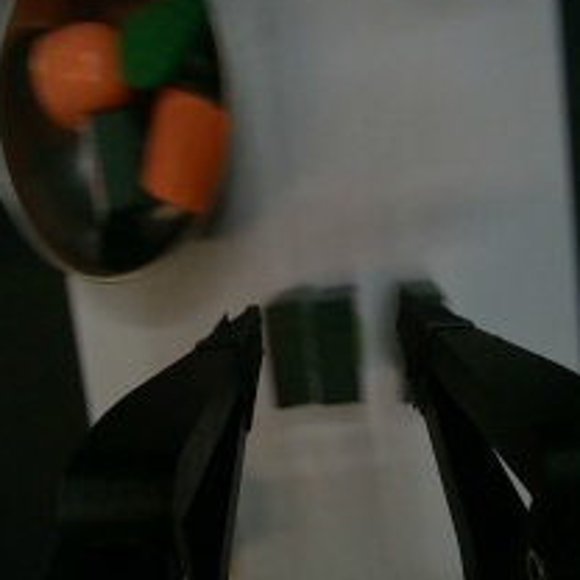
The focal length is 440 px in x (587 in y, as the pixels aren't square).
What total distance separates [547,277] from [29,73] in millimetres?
268

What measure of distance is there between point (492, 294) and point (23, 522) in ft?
1.008

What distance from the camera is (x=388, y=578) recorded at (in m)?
0.246

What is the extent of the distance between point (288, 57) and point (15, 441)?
0.819 ft

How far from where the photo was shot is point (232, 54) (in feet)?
0.796

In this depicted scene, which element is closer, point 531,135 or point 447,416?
point 447,416

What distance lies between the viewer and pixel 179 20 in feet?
0.653

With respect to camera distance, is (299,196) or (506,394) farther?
(299,196)

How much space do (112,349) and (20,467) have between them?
0.296 ft

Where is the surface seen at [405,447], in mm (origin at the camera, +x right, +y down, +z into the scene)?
(63, 64, 239)

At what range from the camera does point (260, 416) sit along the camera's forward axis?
254 millimetres

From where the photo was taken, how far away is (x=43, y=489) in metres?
0.287

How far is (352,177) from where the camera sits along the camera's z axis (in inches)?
9.21

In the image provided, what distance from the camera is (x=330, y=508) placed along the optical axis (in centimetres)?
25.0

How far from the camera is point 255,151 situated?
244 mm

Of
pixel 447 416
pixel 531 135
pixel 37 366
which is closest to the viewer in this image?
pixel 447 416

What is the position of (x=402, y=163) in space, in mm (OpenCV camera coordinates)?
(60, -50, 228)

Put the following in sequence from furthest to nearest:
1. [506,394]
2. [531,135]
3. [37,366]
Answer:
[37,366] > [531,135] > [506,394]

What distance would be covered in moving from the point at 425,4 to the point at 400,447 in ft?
0.581

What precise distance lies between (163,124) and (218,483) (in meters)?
0.138

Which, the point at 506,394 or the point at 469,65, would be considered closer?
the point at 506,394

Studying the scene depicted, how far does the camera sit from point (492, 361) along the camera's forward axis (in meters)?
0.095

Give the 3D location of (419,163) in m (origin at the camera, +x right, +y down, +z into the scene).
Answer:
(0.068, -0.050, 0.226)
